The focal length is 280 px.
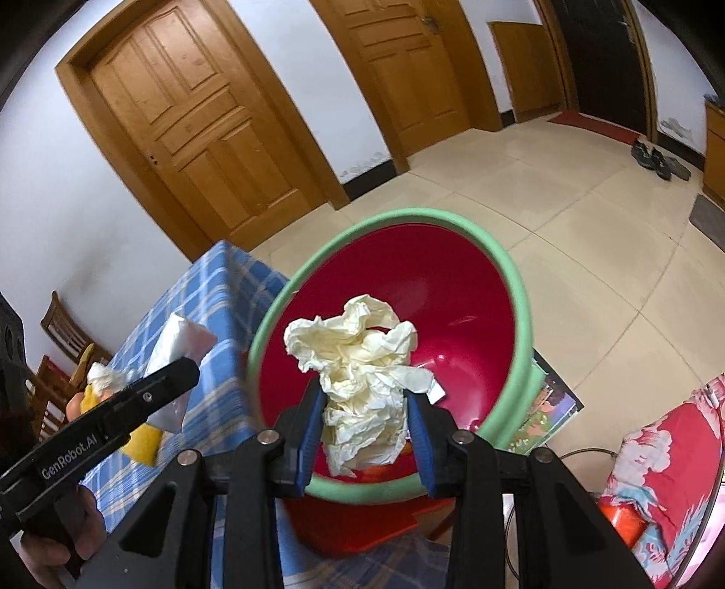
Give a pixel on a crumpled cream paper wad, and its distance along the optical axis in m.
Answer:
(362, 385), 0.100 m

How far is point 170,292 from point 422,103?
191.6 cm

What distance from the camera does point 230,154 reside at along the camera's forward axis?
1.29m

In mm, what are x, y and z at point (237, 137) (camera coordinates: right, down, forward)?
(-727, -1020, 1245)

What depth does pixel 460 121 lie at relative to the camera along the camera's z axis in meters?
1.64

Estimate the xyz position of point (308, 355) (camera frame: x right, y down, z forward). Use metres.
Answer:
(-0.021, 0.016, 0.106)

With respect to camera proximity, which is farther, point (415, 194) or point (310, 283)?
point (415, 194)

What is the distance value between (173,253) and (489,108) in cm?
227.4

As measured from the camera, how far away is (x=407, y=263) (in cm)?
28.4

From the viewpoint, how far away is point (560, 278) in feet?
2.36

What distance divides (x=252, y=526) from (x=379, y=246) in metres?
0.26

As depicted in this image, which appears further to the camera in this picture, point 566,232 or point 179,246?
point 179,246

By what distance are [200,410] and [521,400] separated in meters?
0.23

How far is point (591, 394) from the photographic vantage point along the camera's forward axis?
0.49m

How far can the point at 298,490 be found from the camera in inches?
2.52

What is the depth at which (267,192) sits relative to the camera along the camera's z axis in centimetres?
153.4

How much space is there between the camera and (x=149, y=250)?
1.22 m

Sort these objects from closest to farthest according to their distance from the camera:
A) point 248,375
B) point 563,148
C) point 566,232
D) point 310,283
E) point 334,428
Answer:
point 334,428 → point 248,375 → point 310,283 → point 566,232 → point 563,148
